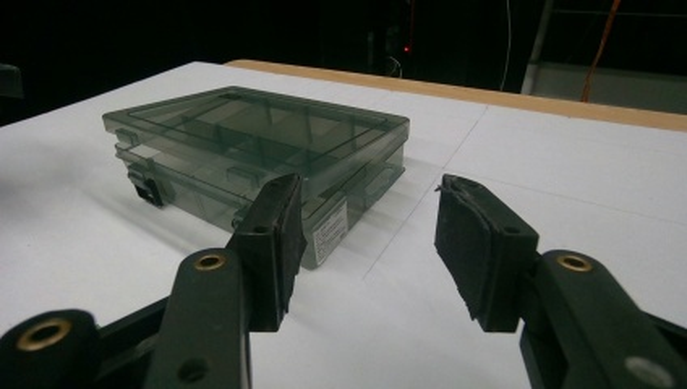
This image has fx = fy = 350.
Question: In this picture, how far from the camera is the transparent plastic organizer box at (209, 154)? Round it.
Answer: 8in

